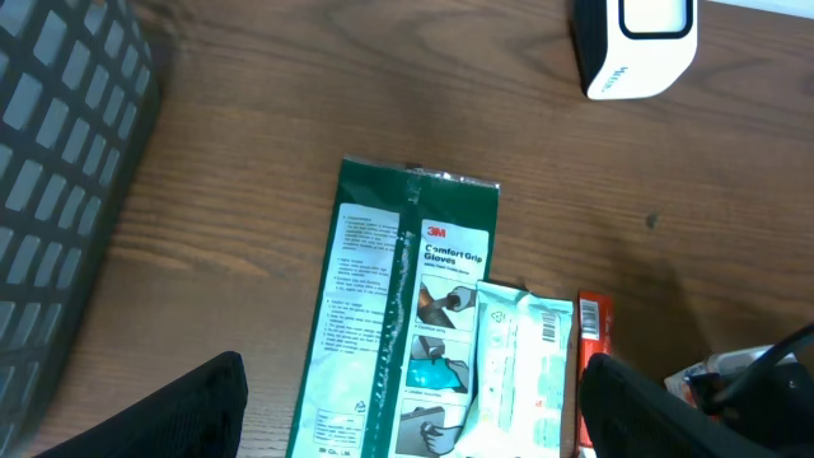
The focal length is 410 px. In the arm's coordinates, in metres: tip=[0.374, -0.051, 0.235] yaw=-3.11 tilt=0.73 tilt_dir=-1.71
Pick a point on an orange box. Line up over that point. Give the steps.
Orange box: pixel (594, 303)
Spot straight below the gripper: (363, 350)
Offset right in the image ≈ 0.198 m
Offset up in the image ≈ 0.040 m
Image right, in the arm's axes = (cos(yaw), sin(yaw)) = (cos(-3.11), sin(-3.11)) = (-1.000, -0.032)
Image up, in the arm's axes = (-sin(yaw), cos(yaw)) = (0.032, -1.000)
Move = offset right · image right + offset up · image up = 0.198 · (-1.000, -0.032) + 0.040 · (0.032, -1.000) = (-0.197, -0.046) m
New position = tip + move = (0.374, -0.051) + (-0.197, -0.046) = (0.177, -0.097) m
Distance to move = √((-0.197)² + (-0.046)²) = 0.202 m
Already lined up (within 0.02 m)? 0.202 ≥ 0.02, so no
